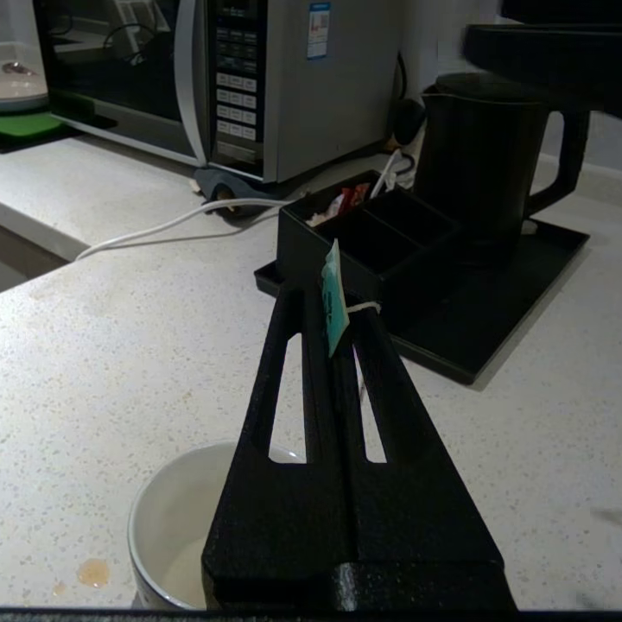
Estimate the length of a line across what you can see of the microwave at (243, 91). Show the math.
Real size ≈ 55.4 cm
Endpoints: (49, 91), (392, 91)
Size in pixels = 392 − 49 = 343 px
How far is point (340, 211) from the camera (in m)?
0.546
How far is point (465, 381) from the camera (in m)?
0.464
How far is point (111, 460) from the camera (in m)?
0.388
